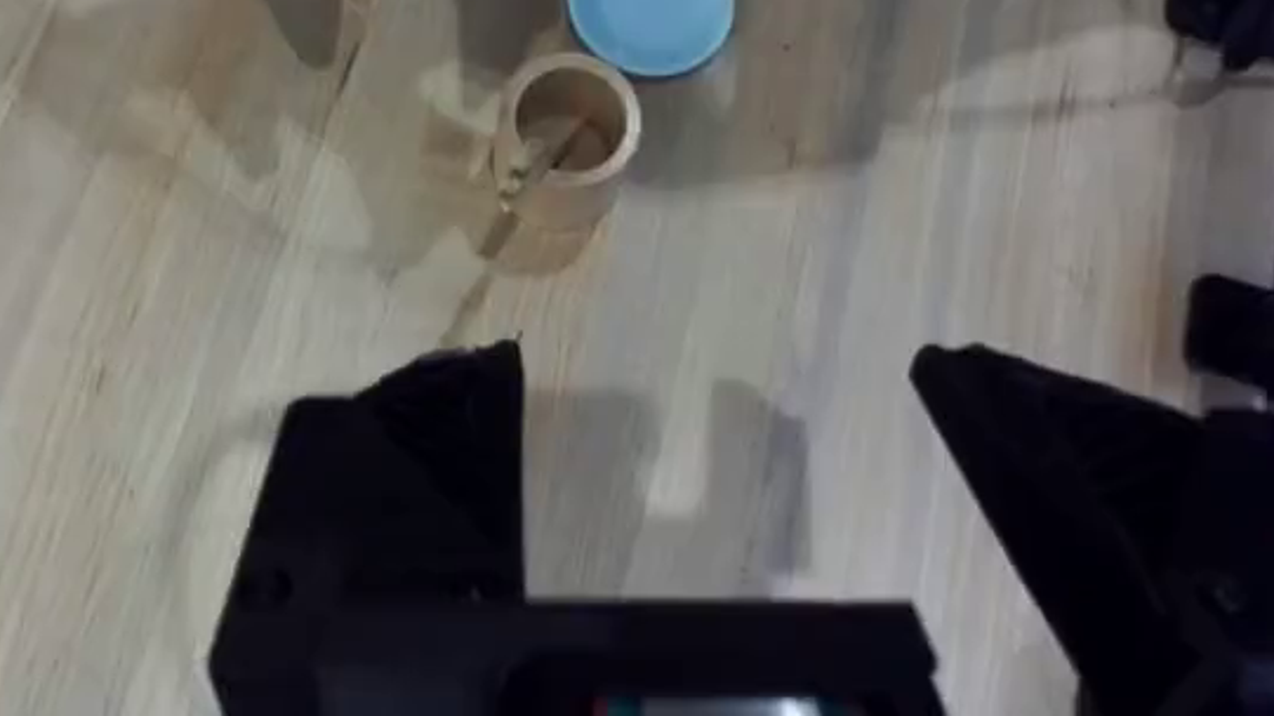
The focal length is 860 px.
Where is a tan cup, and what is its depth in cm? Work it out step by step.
Location: (571, 114)
Edges: (549, 226), (583, 55)
Span in pixels = sqrt((583 - 549)**2 + (226 - 55)**2) = 174 px
Real span ~ 7.3 cm
Distance = focal length * real span / span in pixels = 860 * 7.3 / 174 = 36.1 cm
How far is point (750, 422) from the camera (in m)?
0.375
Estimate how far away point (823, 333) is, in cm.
38.6
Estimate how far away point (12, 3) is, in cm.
39.5
